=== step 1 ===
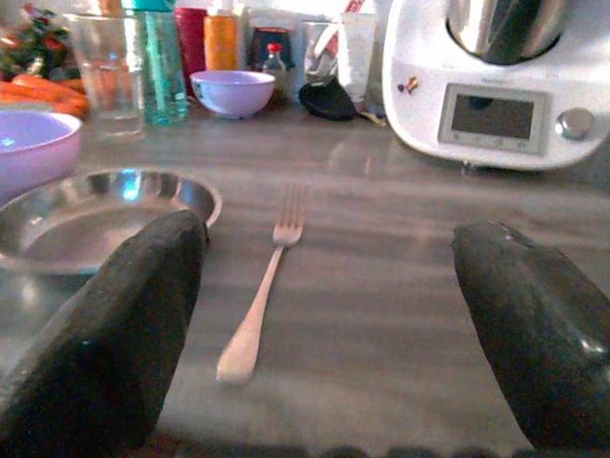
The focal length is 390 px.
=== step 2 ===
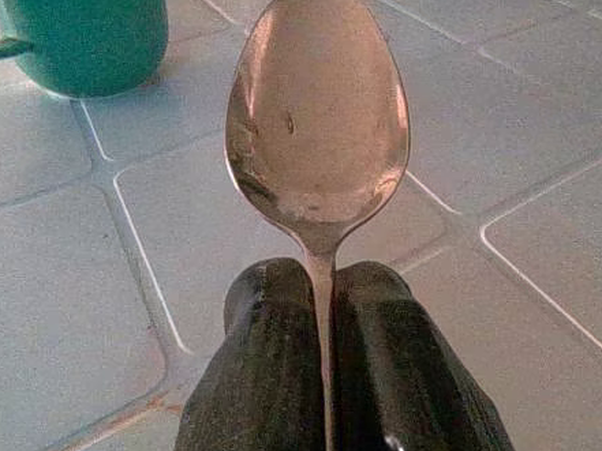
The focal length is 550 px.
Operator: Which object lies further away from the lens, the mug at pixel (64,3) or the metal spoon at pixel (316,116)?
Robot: The mug
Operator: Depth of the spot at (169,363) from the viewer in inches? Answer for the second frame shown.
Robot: Approx. 5.3 in
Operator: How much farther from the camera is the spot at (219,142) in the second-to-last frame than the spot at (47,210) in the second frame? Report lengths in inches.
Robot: 13.6 in
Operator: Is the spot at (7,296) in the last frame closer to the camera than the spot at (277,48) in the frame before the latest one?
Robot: Yes
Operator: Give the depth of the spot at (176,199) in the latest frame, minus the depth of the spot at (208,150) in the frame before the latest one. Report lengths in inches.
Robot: -12.2 in
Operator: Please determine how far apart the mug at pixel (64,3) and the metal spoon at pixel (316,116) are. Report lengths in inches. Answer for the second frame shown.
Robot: Approx. 5.9 in
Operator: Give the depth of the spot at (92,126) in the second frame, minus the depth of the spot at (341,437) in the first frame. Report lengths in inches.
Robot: 2.3 in
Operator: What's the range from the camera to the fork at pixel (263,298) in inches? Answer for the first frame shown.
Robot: Approx. 9.4 in
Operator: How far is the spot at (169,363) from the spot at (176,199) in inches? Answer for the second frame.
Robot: Approx. 2.7 in
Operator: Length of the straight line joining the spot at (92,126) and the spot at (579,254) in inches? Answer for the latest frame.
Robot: Approx. 7.3 in
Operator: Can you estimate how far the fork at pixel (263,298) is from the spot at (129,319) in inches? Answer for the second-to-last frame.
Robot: Approx. 7.1 in
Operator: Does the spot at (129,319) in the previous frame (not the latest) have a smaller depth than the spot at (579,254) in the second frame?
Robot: Yes
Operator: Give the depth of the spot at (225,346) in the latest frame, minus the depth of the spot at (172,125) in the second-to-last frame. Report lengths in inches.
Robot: -20.1 in
